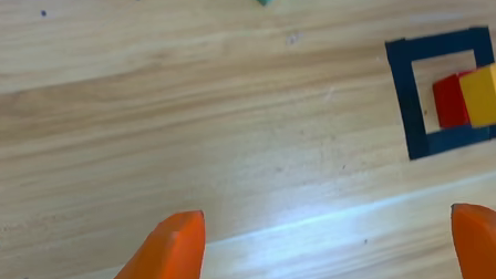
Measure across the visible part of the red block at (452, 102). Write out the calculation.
Actual size ≈ 4.2 cm
Endpoints: (452, 75), (452, 126)
Size in pixels = 126 - 75 = 51 px
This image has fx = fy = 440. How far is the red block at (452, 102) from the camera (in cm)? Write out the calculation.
Distance from the camera = focal length · actual size / size in pixels = 440 · 4.2 / 51 = 36.2 cm
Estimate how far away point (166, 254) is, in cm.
11.1
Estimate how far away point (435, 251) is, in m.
0.38
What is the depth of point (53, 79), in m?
0.31
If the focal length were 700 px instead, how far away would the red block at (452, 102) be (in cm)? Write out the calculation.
Distance from the camera = focal length · actual size / size in pixels = 700 · 4.2 / 51 = 57.6 cm
